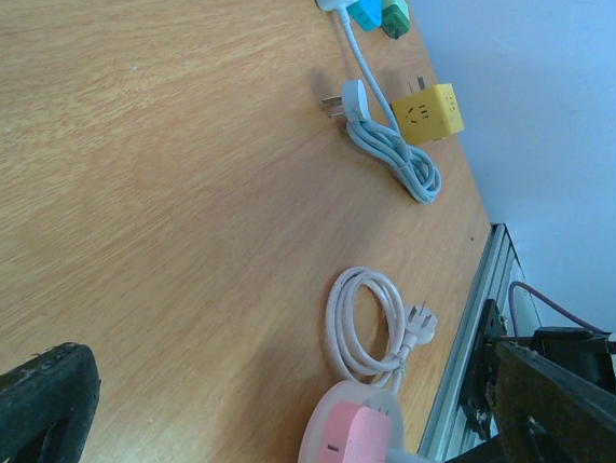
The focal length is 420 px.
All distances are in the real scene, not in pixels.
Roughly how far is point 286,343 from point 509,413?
8.59 inches

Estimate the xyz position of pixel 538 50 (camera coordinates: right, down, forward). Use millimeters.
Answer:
(342, -269, 628)

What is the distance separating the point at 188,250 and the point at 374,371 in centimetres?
20.4

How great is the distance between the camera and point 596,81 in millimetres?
618

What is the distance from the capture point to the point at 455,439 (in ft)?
1.56

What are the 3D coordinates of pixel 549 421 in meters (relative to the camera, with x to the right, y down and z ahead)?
(0.042, 0.033, 0.076)

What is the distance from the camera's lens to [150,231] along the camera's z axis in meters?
0.23

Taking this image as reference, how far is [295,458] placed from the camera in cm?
28.3

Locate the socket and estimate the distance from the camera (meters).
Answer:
(353, 443), 0.238 meters

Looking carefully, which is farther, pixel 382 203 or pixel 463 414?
pixel 463 414

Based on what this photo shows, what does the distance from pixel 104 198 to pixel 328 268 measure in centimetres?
19.0

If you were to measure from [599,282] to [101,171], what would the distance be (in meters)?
0.85

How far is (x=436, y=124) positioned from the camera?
482 mm

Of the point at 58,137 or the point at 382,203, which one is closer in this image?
the point at 58,137

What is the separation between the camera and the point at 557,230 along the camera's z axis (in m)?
0.76

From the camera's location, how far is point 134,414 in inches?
8.02

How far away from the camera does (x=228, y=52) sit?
301mm
